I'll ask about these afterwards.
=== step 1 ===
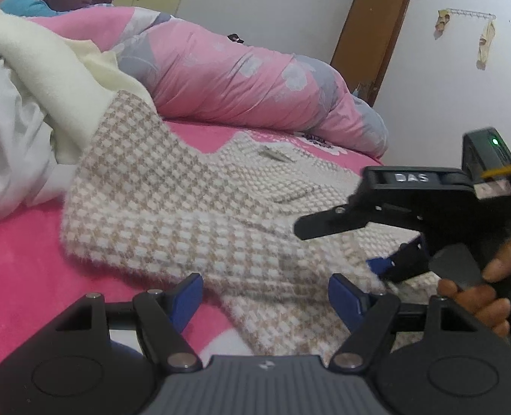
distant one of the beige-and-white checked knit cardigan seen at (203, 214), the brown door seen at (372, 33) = The brown door
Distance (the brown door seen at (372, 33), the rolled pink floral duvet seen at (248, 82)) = 86.1 inches
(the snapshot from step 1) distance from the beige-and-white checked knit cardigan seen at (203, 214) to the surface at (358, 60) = 104.5 inches
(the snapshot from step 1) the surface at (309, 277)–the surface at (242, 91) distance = 23.2 inches
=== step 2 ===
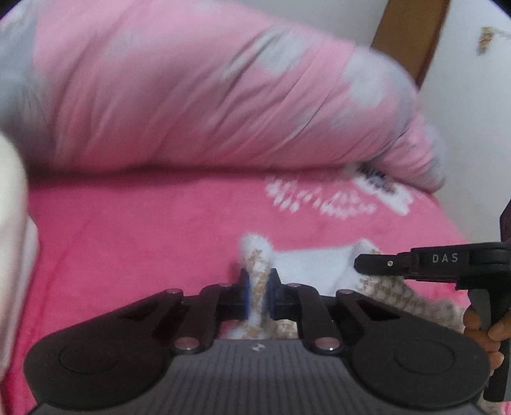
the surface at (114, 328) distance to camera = 2.4 inches
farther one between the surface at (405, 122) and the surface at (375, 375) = The surface at (405, 122)
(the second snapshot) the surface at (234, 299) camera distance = 3.9 inches
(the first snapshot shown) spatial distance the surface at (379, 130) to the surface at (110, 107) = 43.8 inches
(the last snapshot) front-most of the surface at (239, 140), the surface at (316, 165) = The surface at (239, 140)
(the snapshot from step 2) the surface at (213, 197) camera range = 10.4 inches
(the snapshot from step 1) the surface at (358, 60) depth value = 89.3 inches
